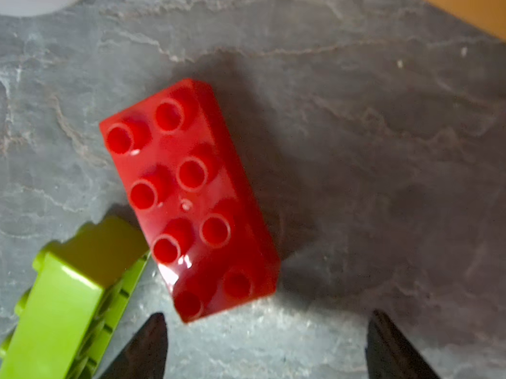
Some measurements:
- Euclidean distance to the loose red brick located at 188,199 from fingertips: 4.2 centimetres
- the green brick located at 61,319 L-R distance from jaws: left by 5.6 centimetres
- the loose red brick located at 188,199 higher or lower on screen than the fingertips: higher
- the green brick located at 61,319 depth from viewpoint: 9.2 centimetres
